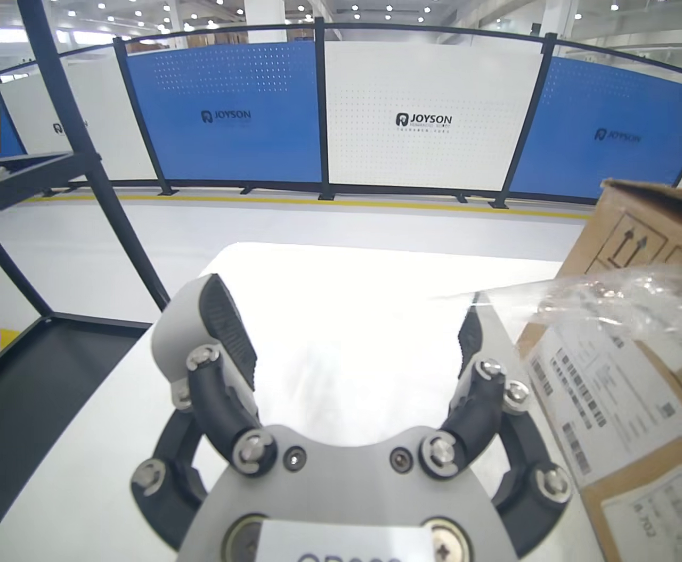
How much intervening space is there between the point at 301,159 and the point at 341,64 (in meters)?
0.702

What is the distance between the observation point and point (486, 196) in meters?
2.152

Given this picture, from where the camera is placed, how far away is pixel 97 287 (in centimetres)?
120.5

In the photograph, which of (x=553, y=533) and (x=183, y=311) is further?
(x=553, y=533)

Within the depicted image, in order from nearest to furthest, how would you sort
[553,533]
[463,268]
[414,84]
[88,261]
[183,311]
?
[183,311], [553,533], [463,268], [88,261], [414,84]

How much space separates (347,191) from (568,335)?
2204 mm

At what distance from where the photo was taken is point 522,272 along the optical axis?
348 mm

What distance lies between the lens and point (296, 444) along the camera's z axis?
0.060 metres

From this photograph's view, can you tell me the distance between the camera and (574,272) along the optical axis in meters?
0.168

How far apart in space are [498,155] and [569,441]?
2.315 meters

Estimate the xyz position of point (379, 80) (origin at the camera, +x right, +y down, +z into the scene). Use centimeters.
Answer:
(20.4, -137.1, 169.1)

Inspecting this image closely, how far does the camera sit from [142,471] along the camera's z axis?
0.065 m

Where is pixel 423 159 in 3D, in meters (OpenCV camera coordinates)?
(0.588, -0.962, 1.996)

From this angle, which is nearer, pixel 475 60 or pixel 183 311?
pixel 183 311

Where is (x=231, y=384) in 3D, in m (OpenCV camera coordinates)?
(-0.040, 0.035, 0.085)

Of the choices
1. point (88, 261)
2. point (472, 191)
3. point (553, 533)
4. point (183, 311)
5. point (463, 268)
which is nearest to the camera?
point (183, 311)

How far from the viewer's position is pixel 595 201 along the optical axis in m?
2.044

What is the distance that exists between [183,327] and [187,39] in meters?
2.466

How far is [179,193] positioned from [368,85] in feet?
6.057

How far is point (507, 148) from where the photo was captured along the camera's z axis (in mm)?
1891

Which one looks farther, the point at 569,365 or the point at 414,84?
the point at 414,84

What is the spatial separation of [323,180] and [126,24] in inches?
112.66

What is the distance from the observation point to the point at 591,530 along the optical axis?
0.124 meters
